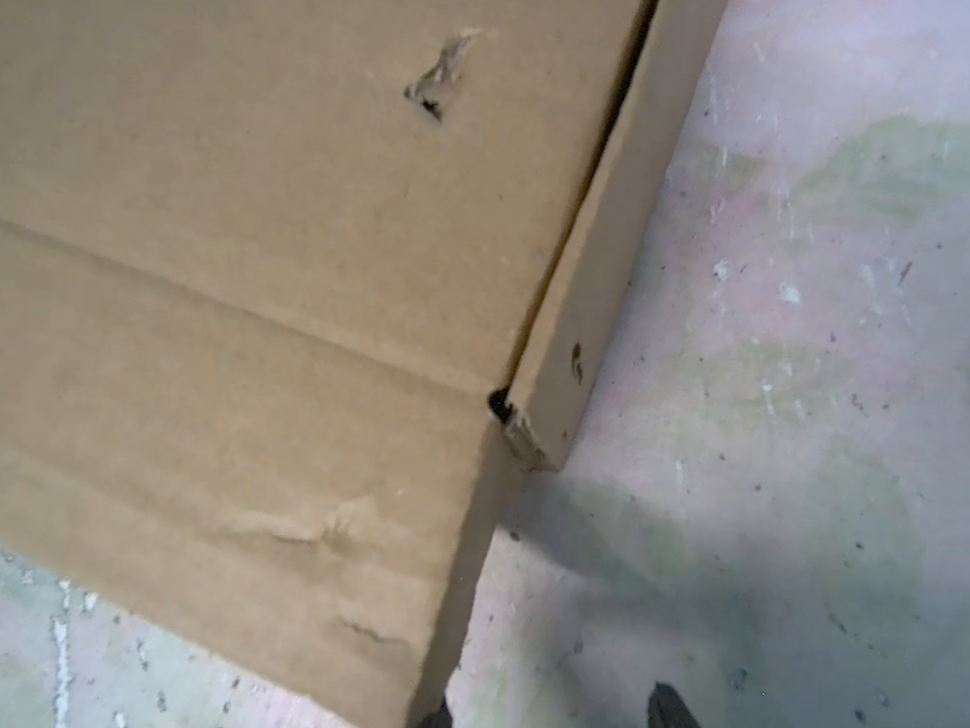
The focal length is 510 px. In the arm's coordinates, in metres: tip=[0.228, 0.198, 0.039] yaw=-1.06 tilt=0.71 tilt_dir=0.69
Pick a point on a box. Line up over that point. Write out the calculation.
Box: at (228, 217)
Spot straight below the gripper: (558, 672)
Gap right in the image ≈ -0.057 m
Gap up in the image ≈ 0.084 m
Image right, in the arm's axes = (cos(yaw), sin(yaw)) = (cos(-1.06), sin(-1.06)) = (0.489, -0.872)
Image up, in the arm's axes = (-sin(yaw), cos(yaw)) = (0.872, 0.489)
Move = gap right × image right + gap up × image up = -0.057 × (0.489, -0.872) + 0.084 × (0.872, 0.489) = (0.045, 0.091) m
New position = tip + move = (0.228, 0.198) + (0.045, 0.091) = (0.273, 0.289) m
Length of the move = √(0.045² + 0.091²) = 0.102 m
Lined up to begin with (within 0.02 m)? 0.102 ≥ 0.02, so no
